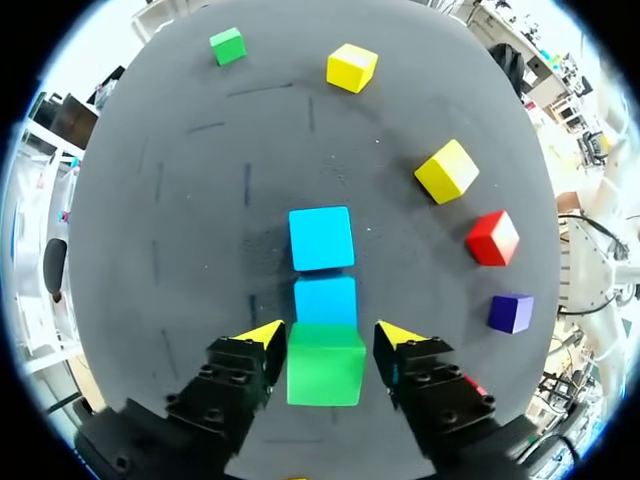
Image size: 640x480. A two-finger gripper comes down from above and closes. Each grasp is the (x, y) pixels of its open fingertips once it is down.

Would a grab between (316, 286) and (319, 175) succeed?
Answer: No

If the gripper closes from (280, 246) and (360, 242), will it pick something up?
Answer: Yes

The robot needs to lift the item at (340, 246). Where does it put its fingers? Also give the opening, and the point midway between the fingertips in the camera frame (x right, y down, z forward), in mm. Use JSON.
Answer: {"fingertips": [[277, 243], [363, 239]], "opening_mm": 52, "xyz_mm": [-5, -2, 125]}

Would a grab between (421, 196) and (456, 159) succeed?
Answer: Yes

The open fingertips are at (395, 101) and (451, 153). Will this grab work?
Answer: No

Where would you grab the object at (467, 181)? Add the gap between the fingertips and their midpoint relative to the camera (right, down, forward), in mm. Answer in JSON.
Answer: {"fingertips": [[404, 145], [470, 207]], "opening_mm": 70, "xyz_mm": [82, -50, 135]}

